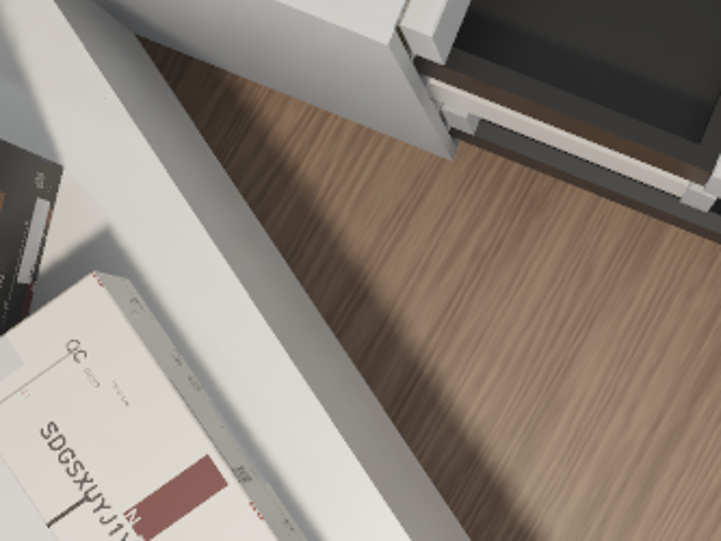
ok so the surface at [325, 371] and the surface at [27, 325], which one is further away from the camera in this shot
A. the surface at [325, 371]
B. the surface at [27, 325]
A.
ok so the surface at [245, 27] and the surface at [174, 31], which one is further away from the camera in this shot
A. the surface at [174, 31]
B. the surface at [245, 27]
A.
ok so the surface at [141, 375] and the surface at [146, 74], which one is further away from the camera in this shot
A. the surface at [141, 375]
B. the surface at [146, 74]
B.
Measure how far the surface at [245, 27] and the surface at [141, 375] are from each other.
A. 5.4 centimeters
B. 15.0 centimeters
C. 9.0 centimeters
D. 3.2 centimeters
B.
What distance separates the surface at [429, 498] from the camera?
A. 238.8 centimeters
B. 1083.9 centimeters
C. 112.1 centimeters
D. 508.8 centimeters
C.
